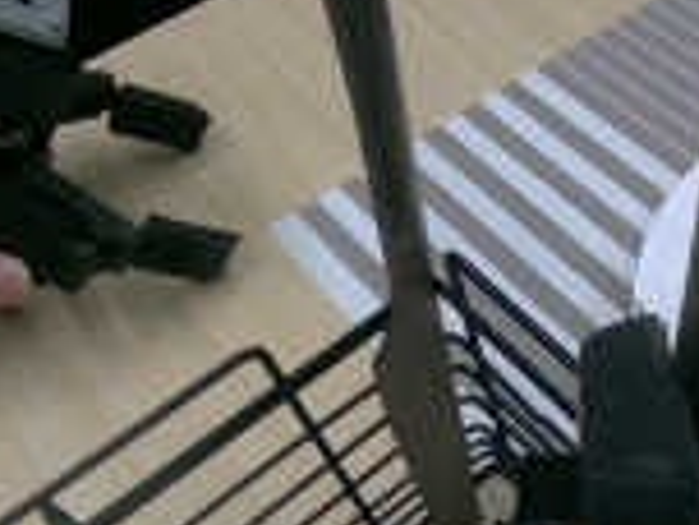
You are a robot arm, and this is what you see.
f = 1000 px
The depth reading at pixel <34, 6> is 38.4 cm.
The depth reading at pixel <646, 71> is 46.9 cm.
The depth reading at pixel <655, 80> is 46.4 cm.
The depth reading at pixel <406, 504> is 35.4 cm.
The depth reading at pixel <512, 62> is 49.6 cm.
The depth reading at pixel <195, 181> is 49.5 cm.
